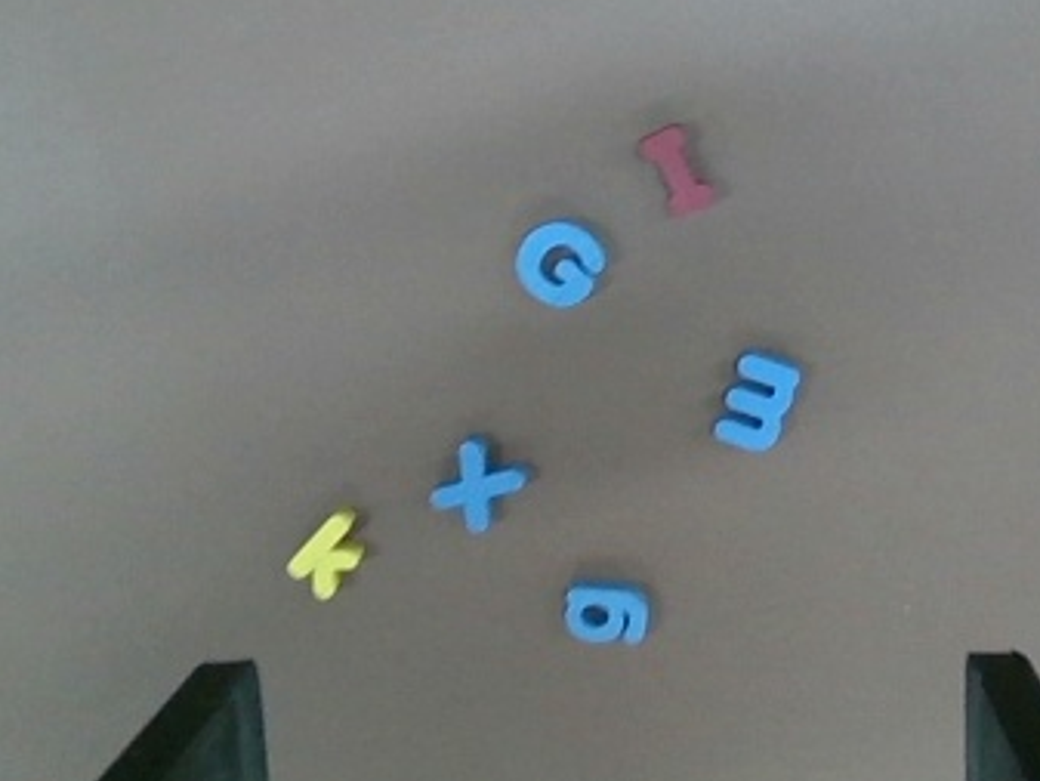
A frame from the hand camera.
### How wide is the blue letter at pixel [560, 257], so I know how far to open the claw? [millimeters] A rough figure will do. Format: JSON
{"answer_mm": 31}

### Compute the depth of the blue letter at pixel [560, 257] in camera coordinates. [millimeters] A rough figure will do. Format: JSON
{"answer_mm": 456}

